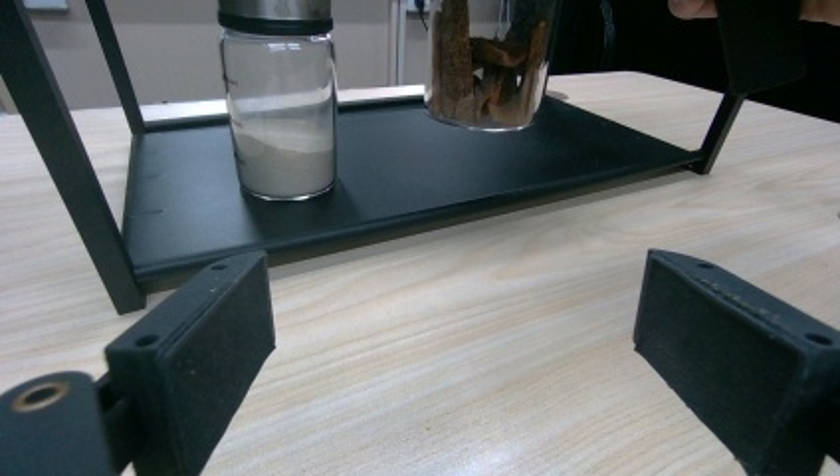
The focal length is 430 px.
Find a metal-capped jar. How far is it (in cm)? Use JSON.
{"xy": [278, 102], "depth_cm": 21.3}
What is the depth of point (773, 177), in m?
0.337
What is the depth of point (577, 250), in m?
0.236
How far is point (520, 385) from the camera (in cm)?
16.0
